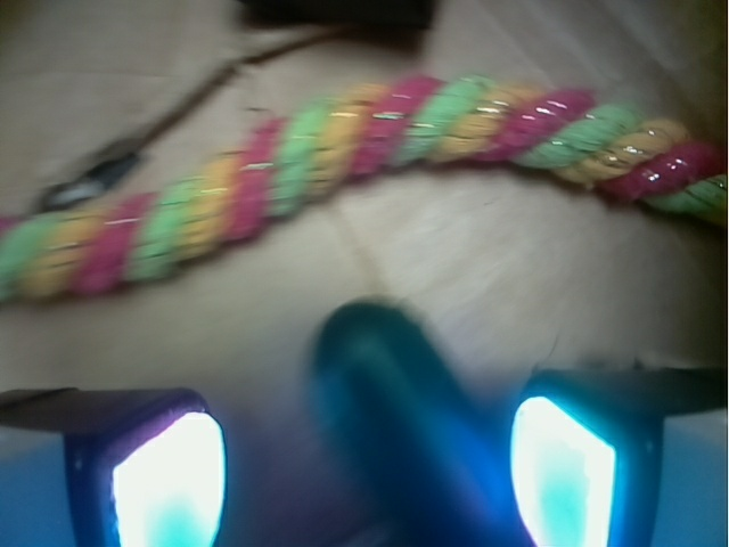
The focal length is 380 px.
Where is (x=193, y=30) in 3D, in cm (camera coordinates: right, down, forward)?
(-3.7, -6.0, 8.7)

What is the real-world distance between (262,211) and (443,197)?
0.039 m

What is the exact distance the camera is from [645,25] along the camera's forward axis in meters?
0.083

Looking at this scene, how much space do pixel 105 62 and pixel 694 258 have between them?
0.481 feet

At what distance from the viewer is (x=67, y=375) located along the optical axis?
80 mm

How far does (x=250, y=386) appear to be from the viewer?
79 millimetres

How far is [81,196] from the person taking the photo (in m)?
0.084

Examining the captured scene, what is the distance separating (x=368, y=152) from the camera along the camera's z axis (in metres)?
0.078

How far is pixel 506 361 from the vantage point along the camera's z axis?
0.076 metres

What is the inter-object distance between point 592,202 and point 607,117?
19 mm

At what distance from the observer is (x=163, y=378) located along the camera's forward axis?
0.079 m

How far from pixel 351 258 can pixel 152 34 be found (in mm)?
74

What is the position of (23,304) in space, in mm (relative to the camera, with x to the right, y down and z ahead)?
(-74, 6, 81)

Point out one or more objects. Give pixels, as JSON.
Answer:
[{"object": "plastic pickle", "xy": [392, 409]}]

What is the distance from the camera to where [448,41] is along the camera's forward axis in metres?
0.085
